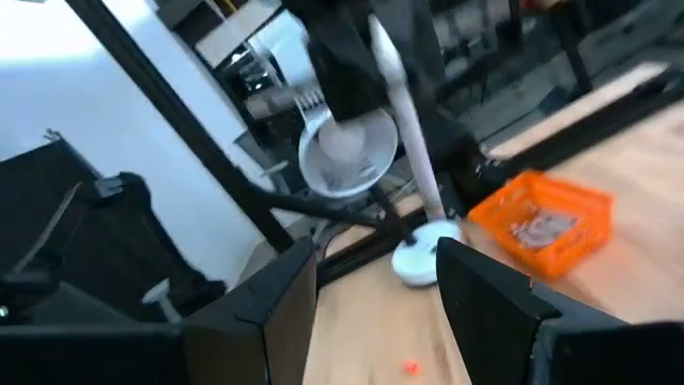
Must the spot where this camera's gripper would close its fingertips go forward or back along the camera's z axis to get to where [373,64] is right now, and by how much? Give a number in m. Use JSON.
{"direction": "forward", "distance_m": 0.087}

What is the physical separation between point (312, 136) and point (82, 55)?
3.022 meters

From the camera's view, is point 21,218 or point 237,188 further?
point 21,218

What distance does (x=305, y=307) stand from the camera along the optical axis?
8.5 centimetres

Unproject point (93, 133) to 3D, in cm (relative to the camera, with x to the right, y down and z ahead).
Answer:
(-174.5, -40.2, 233.9)

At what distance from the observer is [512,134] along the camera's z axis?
8.615ft

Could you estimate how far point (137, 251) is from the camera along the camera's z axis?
6.722ft

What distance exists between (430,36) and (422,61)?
1.7 centimetres

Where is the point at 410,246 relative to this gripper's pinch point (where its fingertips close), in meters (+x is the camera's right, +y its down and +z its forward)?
(0.095, 0.074, 0.479)

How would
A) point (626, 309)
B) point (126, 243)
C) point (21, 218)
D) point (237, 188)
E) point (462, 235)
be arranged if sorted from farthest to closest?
point (126, 243) → point (21, 218) → point (237, 188) → point (462, 235) → point (626, 309)

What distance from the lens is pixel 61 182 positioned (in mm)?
1978

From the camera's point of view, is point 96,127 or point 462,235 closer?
point 462,235

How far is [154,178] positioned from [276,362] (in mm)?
2961

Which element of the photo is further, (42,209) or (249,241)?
(249,241)

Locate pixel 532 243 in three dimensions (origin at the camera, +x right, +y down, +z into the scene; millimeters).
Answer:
(246, 68, 460)

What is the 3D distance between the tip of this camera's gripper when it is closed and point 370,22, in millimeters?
156

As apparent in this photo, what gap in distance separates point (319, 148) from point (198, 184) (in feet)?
9.478

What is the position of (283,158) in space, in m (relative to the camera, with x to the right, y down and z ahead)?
(-0.518, -0.265, 2.762)

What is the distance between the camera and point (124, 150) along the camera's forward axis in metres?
2.496

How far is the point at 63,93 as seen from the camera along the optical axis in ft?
7.482

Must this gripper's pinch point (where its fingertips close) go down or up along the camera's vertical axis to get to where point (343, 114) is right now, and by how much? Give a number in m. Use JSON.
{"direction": "up", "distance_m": 0.068}

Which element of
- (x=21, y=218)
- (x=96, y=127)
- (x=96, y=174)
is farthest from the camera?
(x=96, y=127)

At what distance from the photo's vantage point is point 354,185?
0.480m

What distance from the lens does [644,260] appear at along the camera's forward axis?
364 millimetres

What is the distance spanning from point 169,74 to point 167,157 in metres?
0.858

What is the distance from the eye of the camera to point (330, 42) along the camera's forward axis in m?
0.203

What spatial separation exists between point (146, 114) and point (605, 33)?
4.099 meters
